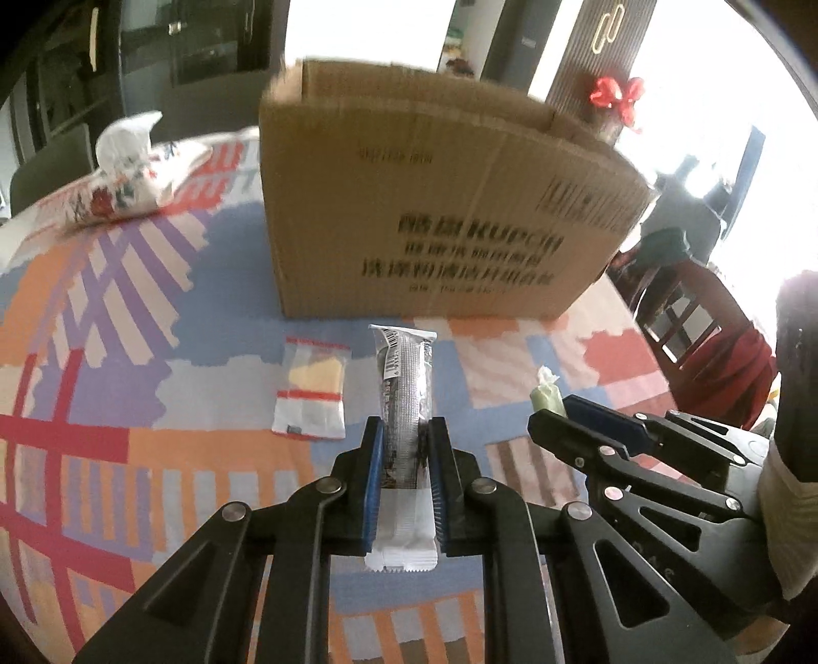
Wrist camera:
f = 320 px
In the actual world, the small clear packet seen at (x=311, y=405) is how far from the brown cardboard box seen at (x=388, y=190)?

121 mm

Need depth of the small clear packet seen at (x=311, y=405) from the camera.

172 mm

